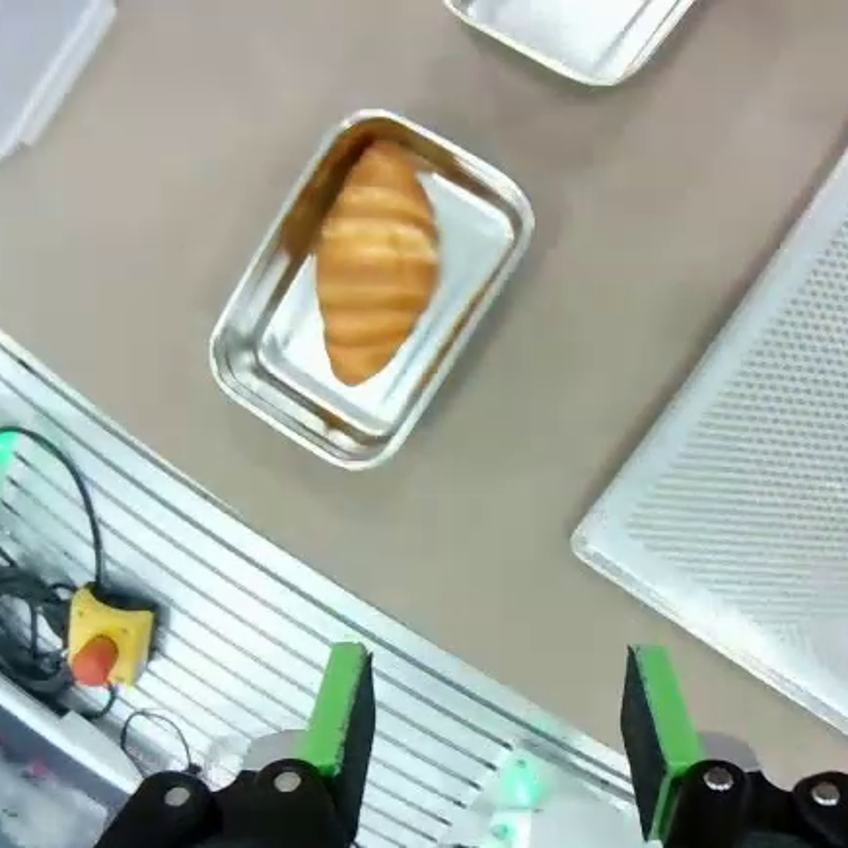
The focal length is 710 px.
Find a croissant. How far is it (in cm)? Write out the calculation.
Pixel: (378, 259)
Edges: (316, 267), (438, 252)
Size in pixels = sqrt((438 - 316)**2 + (267 - 252)**2) = 123 px
Physical size ~ 7.1 cm
Depth = focal length * physical size / size in pixels = 710 * 7.1 / 123 = 41.0 cm
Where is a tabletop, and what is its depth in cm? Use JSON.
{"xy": [656, 329], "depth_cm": 42.4}
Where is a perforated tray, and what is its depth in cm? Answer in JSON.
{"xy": [792, 508], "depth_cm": 44.5}
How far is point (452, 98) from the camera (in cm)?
39.3
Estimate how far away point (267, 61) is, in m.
0.389
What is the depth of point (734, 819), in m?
0.092
